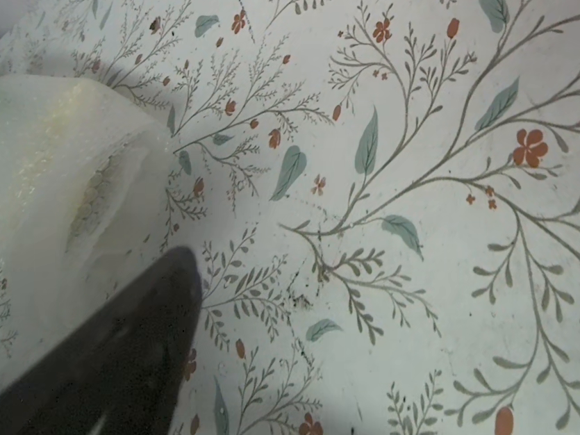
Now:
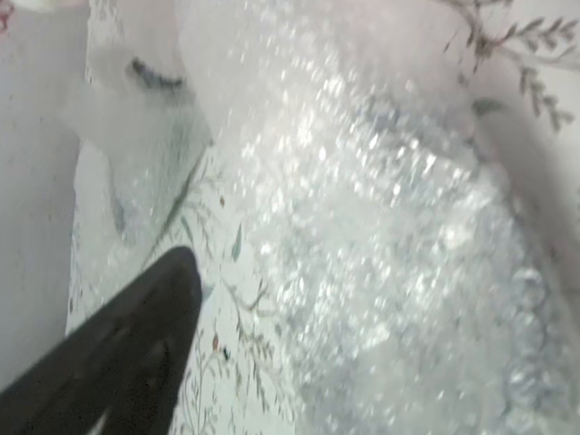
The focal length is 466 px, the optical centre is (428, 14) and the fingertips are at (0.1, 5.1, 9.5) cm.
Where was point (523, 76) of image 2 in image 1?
[350, 297]
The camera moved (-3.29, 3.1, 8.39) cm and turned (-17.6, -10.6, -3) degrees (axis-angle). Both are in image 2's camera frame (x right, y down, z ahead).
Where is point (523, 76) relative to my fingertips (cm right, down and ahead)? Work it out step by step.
Match in image 1: (350, 297)
Lens distortion: small
With the camera's turn undone = (350, 297) rotated by (17.6, 10.6, 3) degrees = (432, 123)
Shift in x = 432 - 523 = -91 px
Pixels from centre = 432 - 428 = 4 px
Depth = (focal length × move right - pixels from centre × move ahead) / shift = (466 × (-3.29) - 4 × 8.39) / (-91) = (-1533.14 - 33.56) / (-91) = -1566.7 / (-91) = 17.2 cm
Right of the camera ≈ 3.5 cm
Down from the camera ≈ 2.1 cm
From the fingertips = (right, down, depth) - fingertips = (3.5, 2.1, 17.2) - (0.1, 5.1, 9.5) = (3.4, -3.0, 7.7) cm
Between the fingers? no
